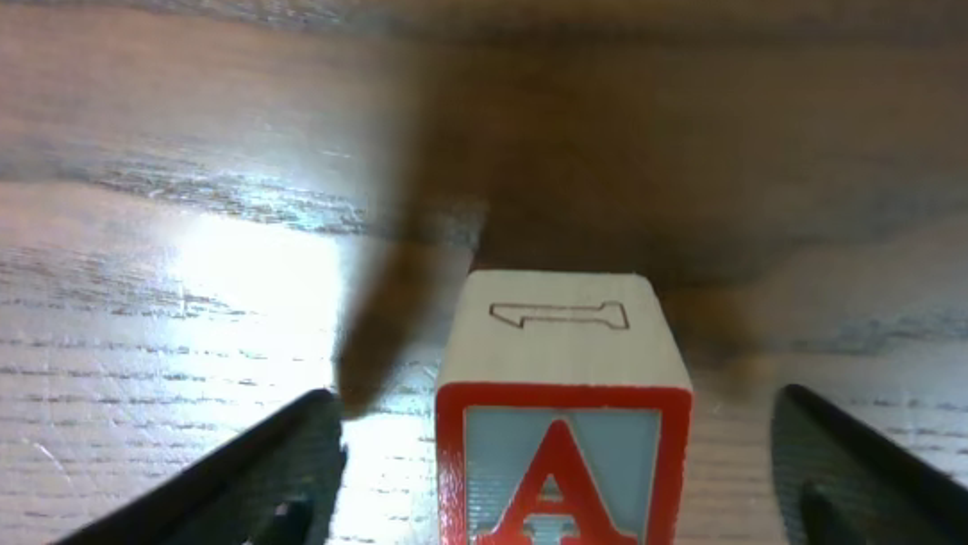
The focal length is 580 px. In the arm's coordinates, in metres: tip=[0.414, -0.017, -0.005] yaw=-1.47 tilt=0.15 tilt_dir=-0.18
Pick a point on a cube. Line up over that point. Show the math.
Cube: pixel (565, 436)
Spot straight below the gripper: (543, 407)
Gap right in the picture ~ 0.001 m
Gap up in the picture ~ 0.018 m, after correcting for the viewing angle (in raw pixels, the point is below the landing spot)
Picture right, in the arm's axes = (cos(yaw), sin(yaw)) = (cos(-1.47), sin(-1.47)) = (0.101, -0.995)
Picture up, in the arm's axes = (-sin(yaw), cos(yaw)) = (0.995, 0.101)
Move = gap right * picture right + gap up * picture up = 0.001 * (0.101, -0.995) + 0.018 * (0.995, 0.101) = (0.018, 0.001) m
Goal = tip + move = (0.414, -0.017) + (0.018, 0.001) = (0.432, -0.016) m
Length of the move = sqrt(0.018**2 + 0.001**2) = 0.018 m
Lined up before the move (within 0.02 m)? 0.018 < 0.02, so yes
